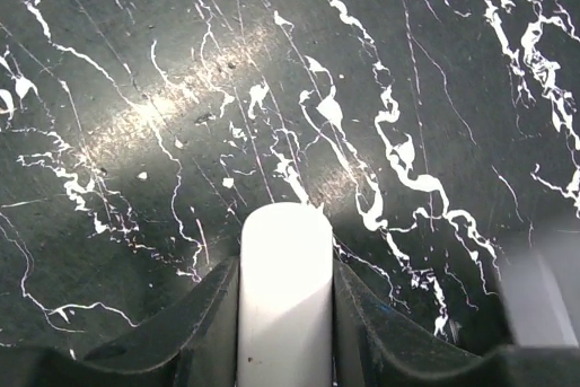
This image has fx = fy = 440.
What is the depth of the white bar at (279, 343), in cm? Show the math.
Physical size ≈ 2.6 cm
Edges: (238, 343), (331, 343)
Size in the image = 331 - 238 = 93 px
Depth = focal length · physical size / size in the image = 440 · 2.6 / 93 = 12.3 cm
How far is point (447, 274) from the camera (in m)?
0.325
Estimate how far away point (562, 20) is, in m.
0.335
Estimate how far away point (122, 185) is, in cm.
24.7
